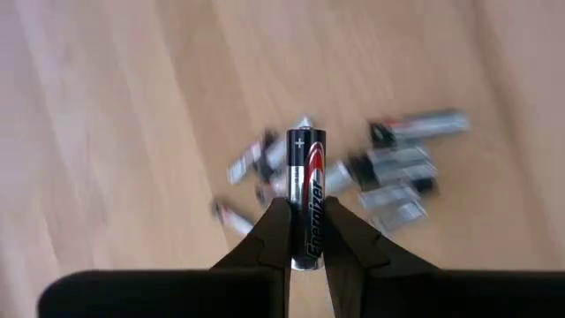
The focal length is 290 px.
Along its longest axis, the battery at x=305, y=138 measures 0.05 m.
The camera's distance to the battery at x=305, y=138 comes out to 0.09 m.
